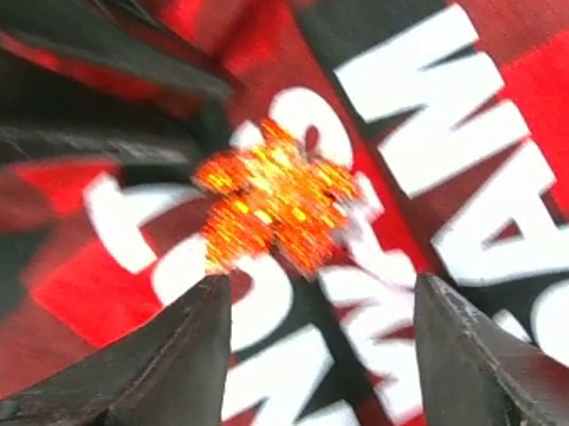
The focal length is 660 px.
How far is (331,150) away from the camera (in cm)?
18.3

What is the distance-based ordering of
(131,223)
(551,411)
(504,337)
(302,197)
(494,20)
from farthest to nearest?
(131,223), (302,197), (494,20), (504,337), (551,411)

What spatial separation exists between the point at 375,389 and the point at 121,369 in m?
0.103

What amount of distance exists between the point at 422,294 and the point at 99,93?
114 millimetres

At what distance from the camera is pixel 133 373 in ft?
0.293

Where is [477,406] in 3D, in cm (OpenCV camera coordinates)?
(2.5, 2.5, 8.5)

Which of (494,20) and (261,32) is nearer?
(494,20)

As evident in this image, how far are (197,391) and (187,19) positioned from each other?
0.122 meters

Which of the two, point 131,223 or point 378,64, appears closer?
point 378,64

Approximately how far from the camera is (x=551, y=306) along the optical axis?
0.160 m

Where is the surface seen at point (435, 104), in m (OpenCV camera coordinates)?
(0.039, -0.028, 0.167)

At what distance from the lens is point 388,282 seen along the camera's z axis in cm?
17.8

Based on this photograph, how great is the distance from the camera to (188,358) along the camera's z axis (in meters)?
0.105

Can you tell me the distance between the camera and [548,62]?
15.7 centimetres

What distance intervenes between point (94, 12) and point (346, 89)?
6.5 centimetres

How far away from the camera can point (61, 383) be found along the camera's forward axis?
0.087 m

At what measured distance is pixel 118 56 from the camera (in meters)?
0.155

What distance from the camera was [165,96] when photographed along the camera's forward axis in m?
0.203

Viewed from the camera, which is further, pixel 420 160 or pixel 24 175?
pixel 24 175

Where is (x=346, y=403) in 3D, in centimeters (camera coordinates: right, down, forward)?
(1.7, 5.2, 18.0)

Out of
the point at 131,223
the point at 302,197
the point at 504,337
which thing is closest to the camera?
the point at 504,337

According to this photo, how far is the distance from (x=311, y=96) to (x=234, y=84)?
23 millimetres

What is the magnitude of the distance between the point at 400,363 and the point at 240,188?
0.066 m
